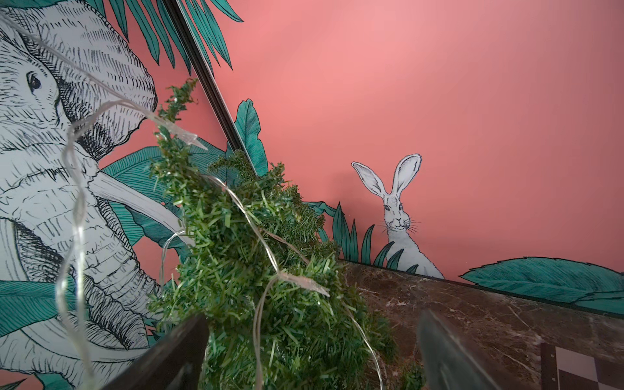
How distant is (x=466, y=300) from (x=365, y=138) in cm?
37.8

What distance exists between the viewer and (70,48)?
1.780 feet

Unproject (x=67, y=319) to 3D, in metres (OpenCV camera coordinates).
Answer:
(-0.587, 0.269, 0.529)

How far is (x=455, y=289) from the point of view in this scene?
0.47 meters

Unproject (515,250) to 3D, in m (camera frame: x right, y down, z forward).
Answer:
(0.387, 0.086, 0.409)

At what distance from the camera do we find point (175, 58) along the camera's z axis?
711mm

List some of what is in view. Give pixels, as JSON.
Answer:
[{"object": "string light", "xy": [266, 249]}]

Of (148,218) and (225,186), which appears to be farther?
(148,218)

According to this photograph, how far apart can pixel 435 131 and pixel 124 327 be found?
0.89m

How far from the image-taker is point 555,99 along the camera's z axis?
0.991 ft

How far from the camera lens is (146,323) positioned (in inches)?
24.97

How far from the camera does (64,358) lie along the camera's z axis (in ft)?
1.72

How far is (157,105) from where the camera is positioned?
666mm

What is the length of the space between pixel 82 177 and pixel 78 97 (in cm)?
18.8

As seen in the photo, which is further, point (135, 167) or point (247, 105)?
point (247, 105)

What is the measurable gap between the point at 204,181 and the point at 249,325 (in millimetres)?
101

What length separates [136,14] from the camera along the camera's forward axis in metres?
0.64

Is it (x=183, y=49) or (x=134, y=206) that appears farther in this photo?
(x=183, y=49)
